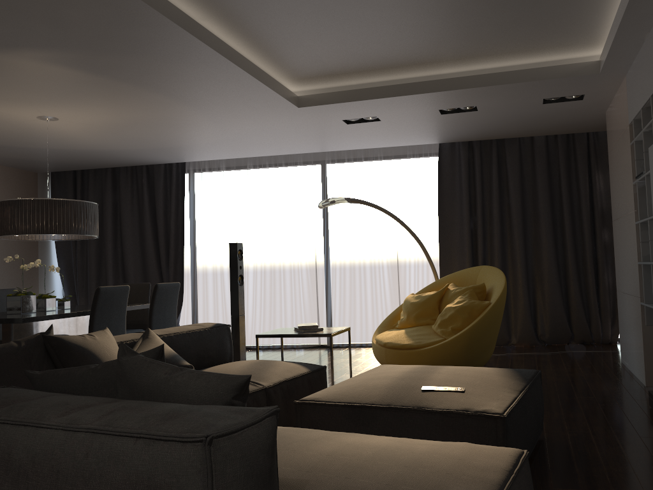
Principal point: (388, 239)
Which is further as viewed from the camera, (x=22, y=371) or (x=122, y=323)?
(x=122, y=323)

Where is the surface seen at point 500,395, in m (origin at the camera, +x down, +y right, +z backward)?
(0.74, 0.53, -2.64)

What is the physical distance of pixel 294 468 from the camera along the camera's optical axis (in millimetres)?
1704

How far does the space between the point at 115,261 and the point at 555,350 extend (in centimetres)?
585

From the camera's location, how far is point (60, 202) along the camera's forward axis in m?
4.78

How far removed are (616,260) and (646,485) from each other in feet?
10.9

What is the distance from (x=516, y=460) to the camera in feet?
5.91

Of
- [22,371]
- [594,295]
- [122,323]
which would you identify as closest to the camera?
[22,371]

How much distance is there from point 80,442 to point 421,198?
20.4 feet

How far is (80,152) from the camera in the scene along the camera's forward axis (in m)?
6.49

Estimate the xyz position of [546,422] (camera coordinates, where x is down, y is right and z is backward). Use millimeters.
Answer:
(1162, 1008, -3570)

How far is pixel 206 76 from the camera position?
13.7 feet

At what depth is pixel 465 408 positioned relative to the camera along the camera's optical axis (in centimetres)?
247

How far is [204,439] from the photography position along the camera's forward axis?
1188mm

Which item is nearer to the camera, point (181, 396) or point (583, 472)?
point (181, 396)

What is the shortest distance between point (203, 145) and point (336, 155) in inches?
70.6

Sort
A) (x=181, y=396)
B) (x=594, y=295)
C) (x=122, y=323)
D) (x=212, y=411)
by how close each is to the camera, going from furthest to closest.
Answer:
(x=594, y=295)
(x=122, y=323)
(x=181, y=396)
(x=212, y=411)

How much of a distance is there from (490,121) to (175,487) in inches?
205

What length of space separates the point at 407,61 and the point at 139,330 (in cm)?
386

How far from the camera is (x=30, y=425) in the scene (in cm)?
142

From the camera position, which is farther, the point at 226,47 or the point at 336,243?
the point at 336,243

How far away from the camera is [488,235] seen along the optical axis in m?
6.89

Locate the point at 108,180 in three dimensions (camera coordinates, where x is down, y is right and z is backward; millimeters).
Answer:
(-799, -3822, -7656)
